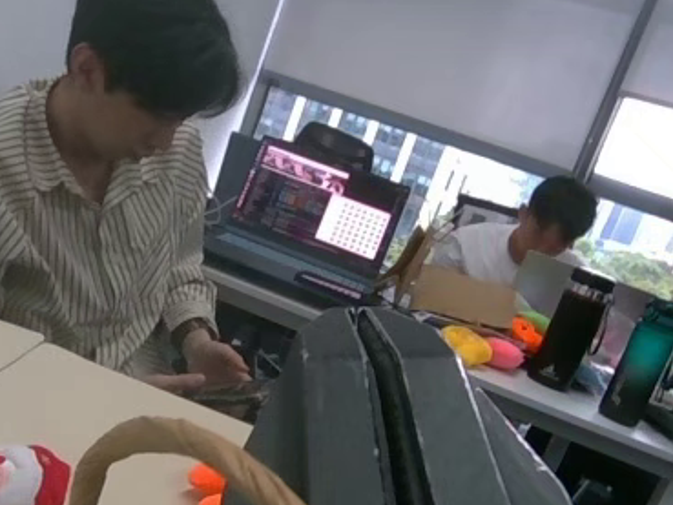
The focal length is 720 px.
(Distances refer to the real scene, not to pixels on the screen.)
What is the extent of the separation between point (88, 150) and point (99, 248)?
162 mm

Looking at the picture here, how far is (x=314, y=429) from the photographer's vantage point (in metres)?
0.067

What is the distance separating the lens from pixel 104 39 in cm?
82.0

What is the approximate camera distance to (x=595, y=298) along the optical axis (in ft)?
4.893

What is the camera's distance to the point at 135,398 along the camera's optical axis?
2.180 ft

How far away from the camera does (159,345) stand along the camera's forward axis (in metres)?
1.205

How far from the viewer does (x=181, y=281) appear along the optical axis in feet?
3.931

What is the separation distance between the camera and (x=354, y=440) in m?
0.067

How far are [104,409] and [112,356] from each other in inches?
21.03

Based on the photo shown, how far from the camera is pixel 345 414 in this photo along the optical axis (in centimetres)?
6.9

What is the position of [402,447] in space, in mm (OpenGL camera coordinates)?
(6, -18, -67)

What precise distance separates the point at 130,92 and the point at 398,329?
2.673ft

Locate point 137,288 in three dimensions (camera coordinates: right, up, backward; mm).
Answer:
(-310, -59, -1107)

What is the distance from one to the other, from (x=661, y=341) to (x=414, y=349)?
145.3 cm

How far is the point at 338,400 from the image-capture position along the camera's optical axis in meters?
0.071

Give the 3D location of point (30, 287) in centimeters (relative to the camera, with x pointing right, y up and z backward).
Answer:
(-45.8, -5.3, -104.4)
